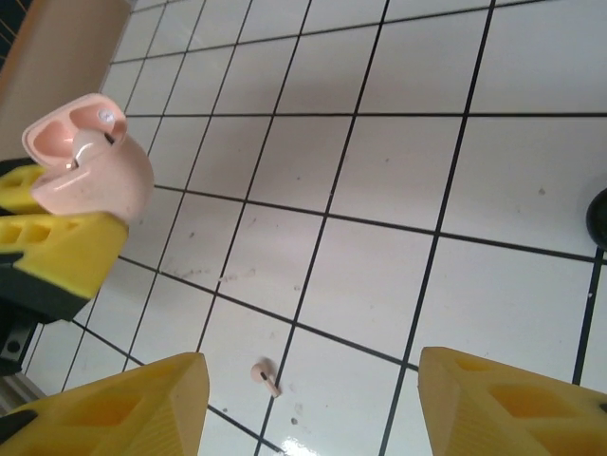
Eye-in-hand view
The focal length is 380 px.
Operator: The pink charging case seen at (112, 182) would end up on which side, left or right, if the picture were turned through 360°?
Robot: left
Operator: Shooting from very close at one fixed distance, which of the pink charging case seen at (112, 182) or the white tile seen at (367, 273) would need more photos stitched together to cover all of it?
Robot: the white tile
